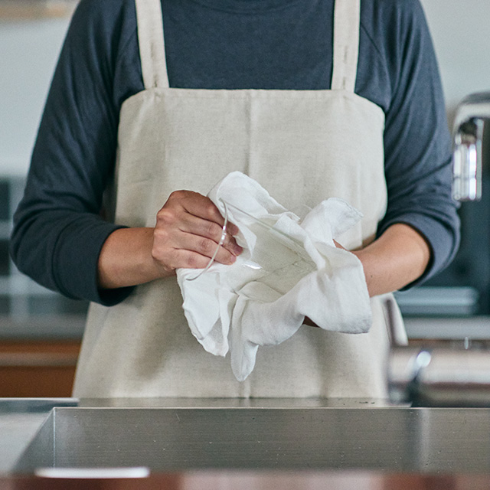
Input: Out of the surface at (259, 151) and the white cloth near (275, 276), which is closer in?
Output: The white cloth near (275, 276)
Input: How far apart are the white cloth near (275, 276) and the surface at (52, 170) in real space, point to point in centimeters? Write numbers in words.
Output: Thirty-nine centimetres
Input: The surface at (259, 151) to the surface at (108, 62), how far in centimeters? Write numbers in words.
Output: Twenty-four centimetres
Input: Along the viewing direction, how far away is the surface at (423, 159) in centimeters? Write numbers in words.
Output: One hundred twenty-seven centimetres
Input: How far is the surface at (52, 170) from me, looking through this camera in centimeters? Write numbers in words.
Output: One hundred twenty-four centimetres
